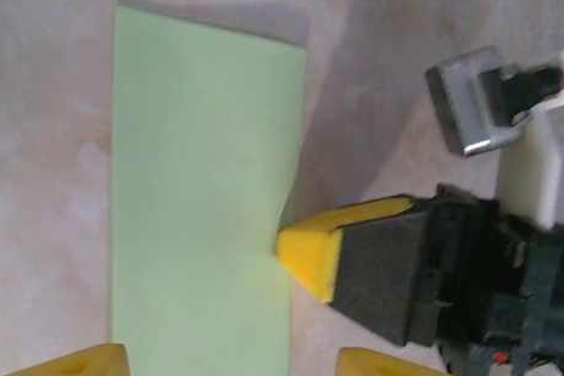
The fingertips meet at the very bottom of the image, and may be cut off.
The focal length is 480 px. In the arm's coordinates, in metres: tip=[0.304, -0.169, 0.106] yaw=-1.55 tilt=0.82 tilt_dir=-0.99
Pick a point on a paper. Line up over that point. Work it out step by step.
Paper: pixel (201, 241)
Where the gripper would land: (48, 283)
Gap right in the image ~ 0.065 m
Gap up in the image ~ 0.009 m
Image right, in the arm's axes = (cos(yaw), sin(yaw)) = (cos(-1.55), sin(-1.55)) = (0.021, -1.000)
Image up, in the arm's axes = (-sin(yaw), cos(yaw)) = (1.000, 0.021)
Move = gap right * image right + gap up * image up = 0.065 * (0.021, -1.000) + 0.009 * (1.000, 0.021) = (0.010, -0.065) m
Goal = tip + move = (0.304, -0.169) + (0.010, -0.065) = (0.314, -0.234) m
Length of the move = sqrt(0.010**2 + (-0.065)**2) = 0.066 m
Lined up before the move (within 0.02 m)? 0.066 >= 0.02, so no
